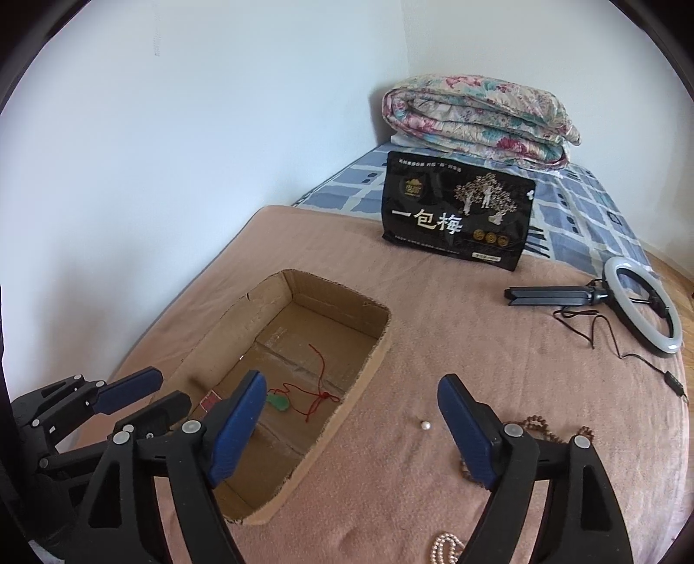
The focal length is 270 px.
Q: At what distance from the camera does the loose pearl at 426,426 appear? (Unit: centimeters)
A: 23.9 cm.
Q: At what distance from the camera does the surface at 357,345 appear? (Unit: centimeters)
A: 31.3 cm.
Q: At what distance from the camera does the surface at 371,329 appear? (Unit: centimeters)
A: 30.9 cm.
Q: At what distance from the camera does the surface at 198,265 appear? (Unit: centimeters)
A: 46.0 cm.
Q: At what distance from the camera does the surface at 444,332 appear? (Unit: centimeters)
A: 31.5 cm.
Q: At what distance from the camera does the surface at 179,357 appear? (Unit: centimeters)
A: 32.5 cm.
